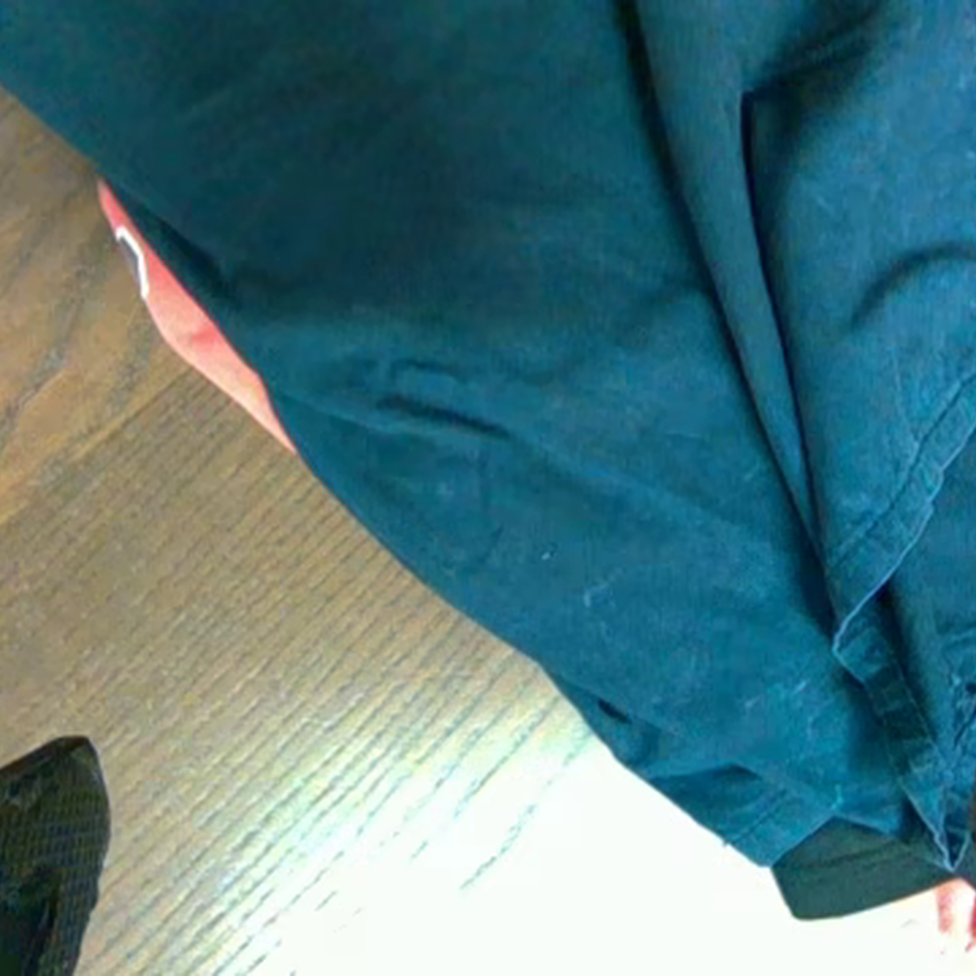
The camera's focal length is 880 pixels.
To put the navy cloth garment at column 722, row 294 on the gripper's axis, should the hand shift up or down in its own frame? up
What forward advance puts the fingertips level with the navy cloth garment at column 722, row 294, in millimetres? 144 mm
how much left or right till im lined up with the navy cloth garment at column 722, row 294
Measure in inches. 2 in to the right
